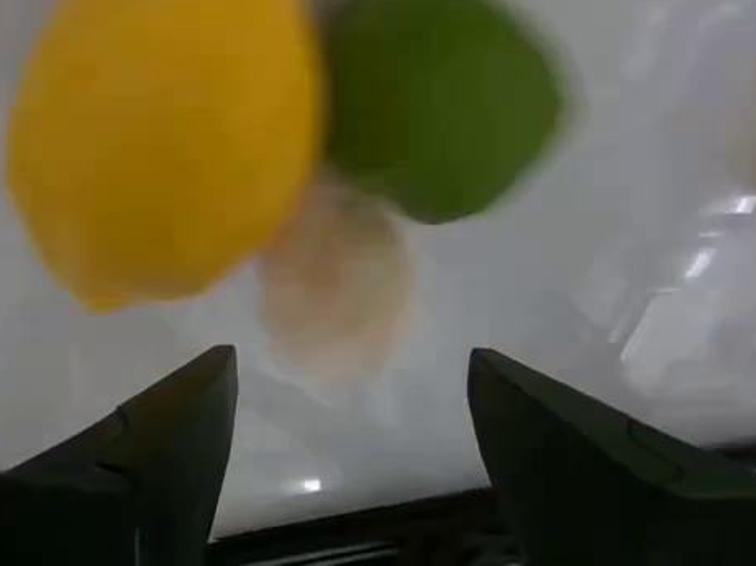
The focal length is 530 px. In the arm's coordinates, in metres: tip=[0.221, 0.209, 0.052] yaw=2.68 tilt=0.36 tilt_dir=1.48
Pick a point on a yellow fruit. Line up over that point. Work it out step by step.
Yellow fruit: at (164, 138)
Where the gripper would land: (320, 219)
Gap right in the picture ≈ -0.033 m
Gap up in the picture ≈ 0.047 m
Picture right, in the arm's axes = (cos(yaw), sin(yaw)) = (cos(2.68), sin(2.68)) = (-0.895, 0.445)
Picture up, in the arm's axes = (-sin(yaw), cos(yaw)) = (-0.445, -0.895)
Move = gap right × picture right + gap up × picture up = -0.033 × (-0.895, 0.445) + 0.047 × (-0.445, -0.895) = (0.009, -0.057) m
Goal = tip + move = (0.221, 0.209) + (0.009, -0.057) = (0.230, 0.152) m
Distance to move = √(0.009² + (-0.057)²) = 0.058 m
Lined up to begin with (within 0.02 m)? 0.058 ≥ 0.02, so no
